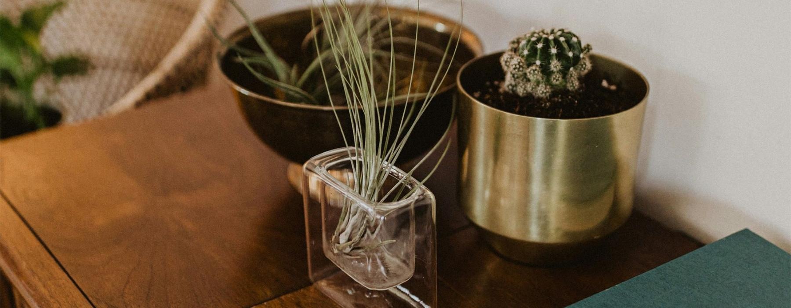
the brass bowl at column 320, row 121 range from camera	74.9 cm.
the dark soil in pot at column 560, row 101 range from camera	68.5 cm.
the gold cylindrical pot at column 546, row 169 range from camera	66.3 cm.
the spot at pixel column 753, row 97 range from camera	68.5 cm.
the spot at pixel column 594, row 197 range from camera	68.3 cm.
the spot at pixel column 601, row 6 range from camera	77.4 cm.
